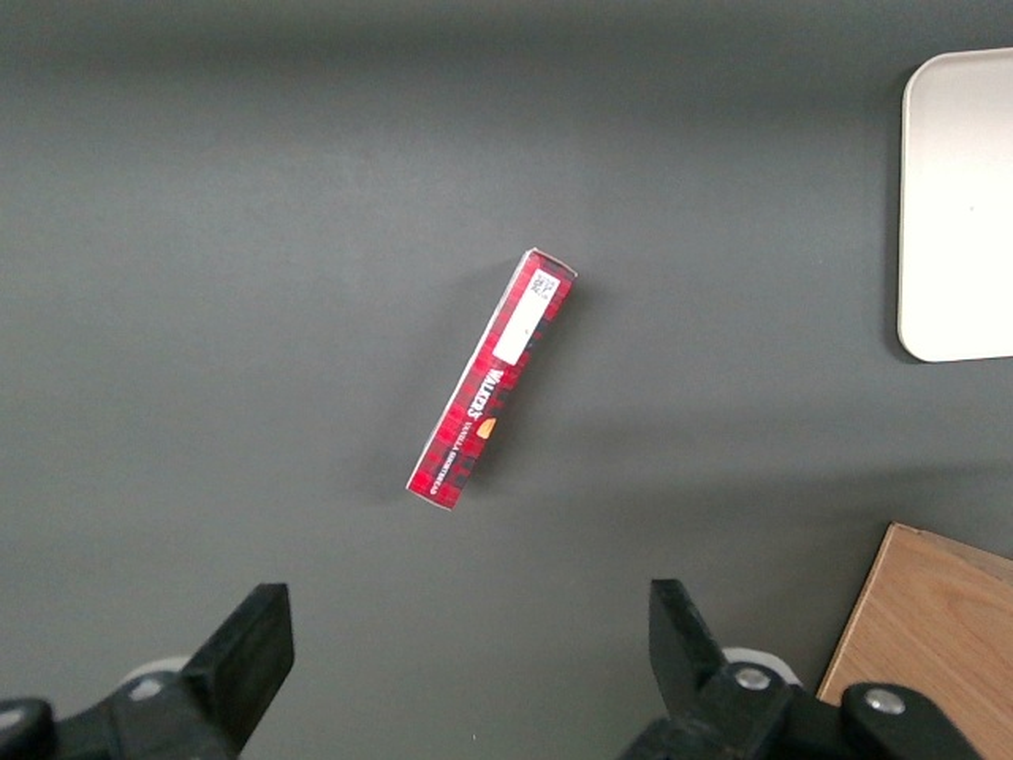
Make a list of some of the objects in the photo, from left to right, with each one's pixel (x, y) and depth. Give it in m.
- red plaid shortbread box: [540, 284]; 0.457 m
- white plastic tray: [956, 271]; 0.545 m

